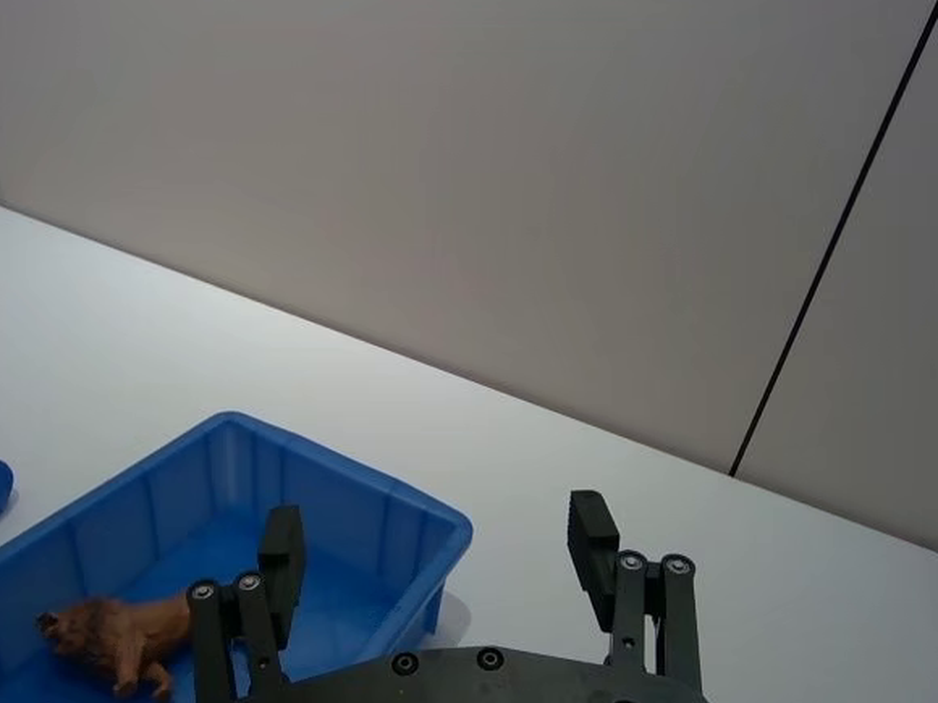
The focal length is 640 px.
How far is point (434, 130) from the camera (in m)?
0.538
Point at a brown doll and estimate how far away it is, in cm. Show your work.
Position in the image: (109, 635)
Opposite edges: (112, 600), (117, 696)
Apparent span = √((117 - 112)² + (696 - 600)²) = 96 px
Physical span ≈ 4.5 cm
Distance = focal length × physical span / apparent span = 640 × 4.5 / 96 = 30.0 cm
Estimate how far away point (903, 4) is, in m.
0.367
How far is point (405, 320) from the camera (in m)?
0.628
